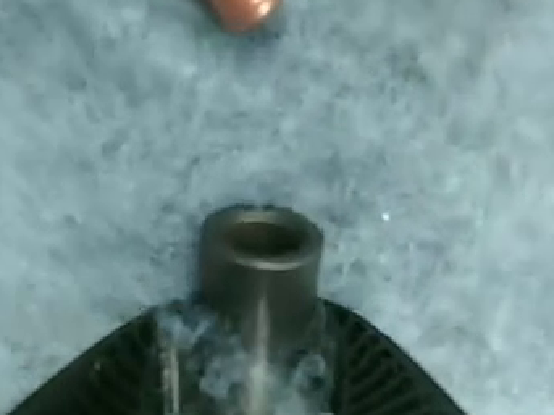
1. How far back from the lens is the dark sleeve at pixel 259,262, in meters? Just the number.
0.099
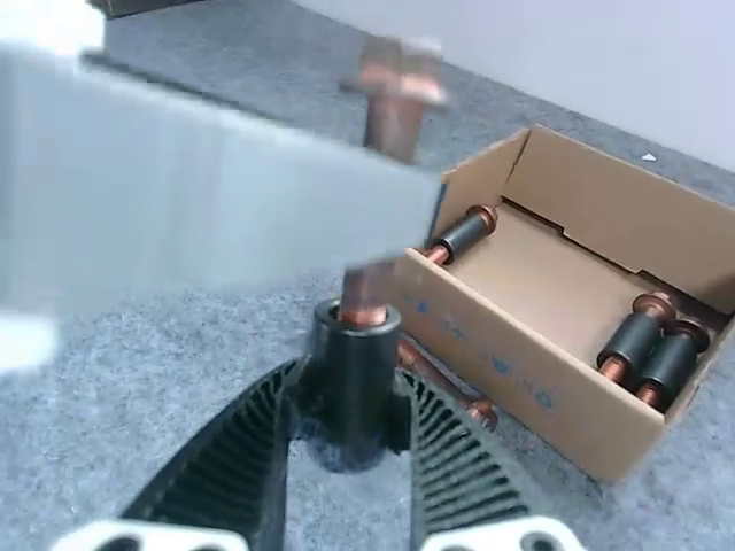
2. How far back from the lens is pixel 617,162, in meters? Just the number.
0.289
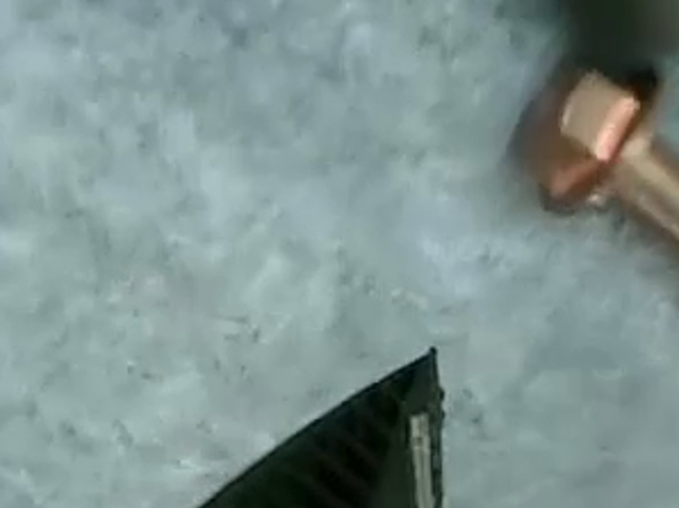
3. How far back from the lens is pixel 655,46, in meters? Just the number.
0.108
